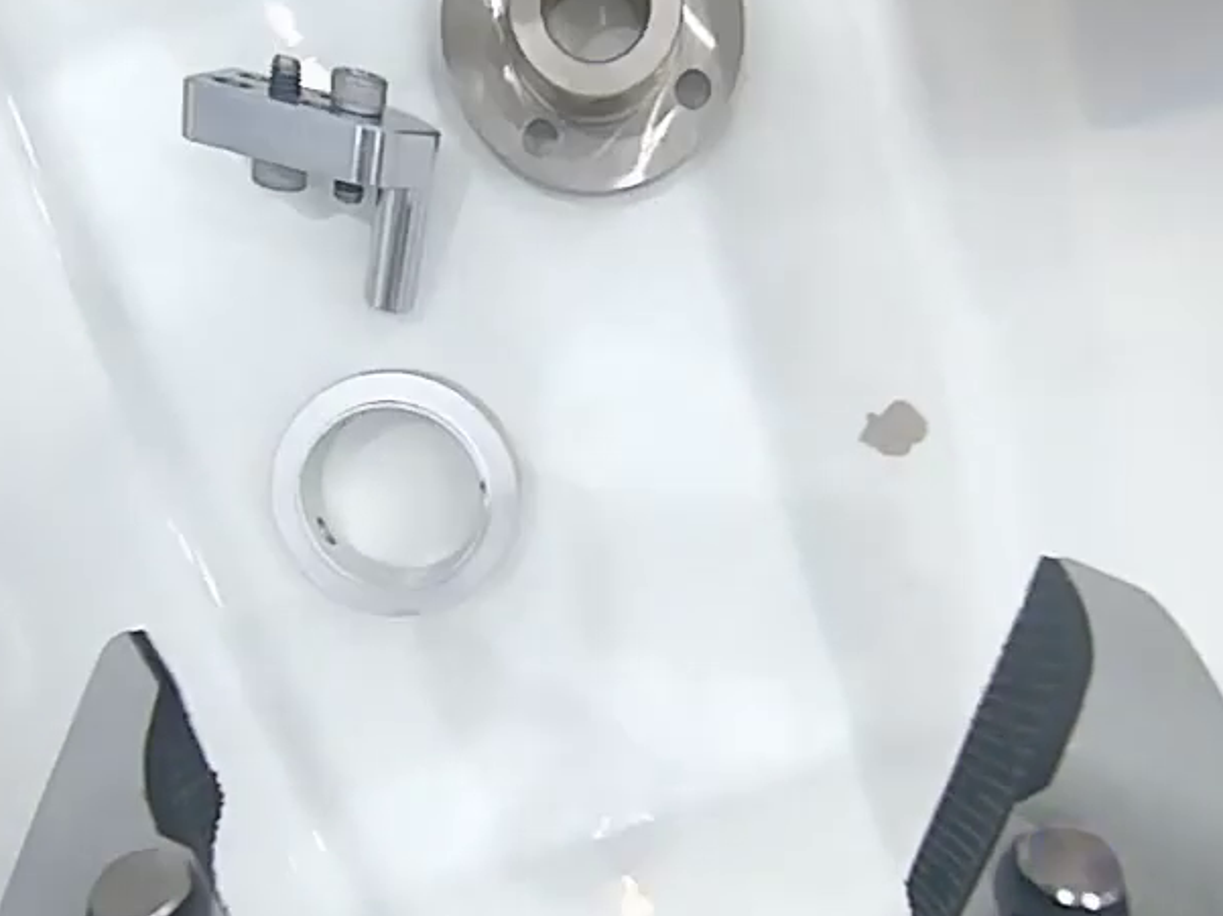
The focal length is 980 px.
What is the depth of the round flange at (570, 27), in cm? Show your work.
Actual size ≈ 5.8 cm
Opposite edges: (441, 27), (744, 27)
Size in the image = 744 - 441 = 303 px
Distance from the camera = focal length · actual size / size in the image = 980 · 5.8 / 303 = 18.8 cm
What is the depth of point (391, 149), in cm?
18.0
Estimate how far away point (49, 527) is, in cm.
20.8
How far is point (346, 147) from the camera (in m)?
0.178
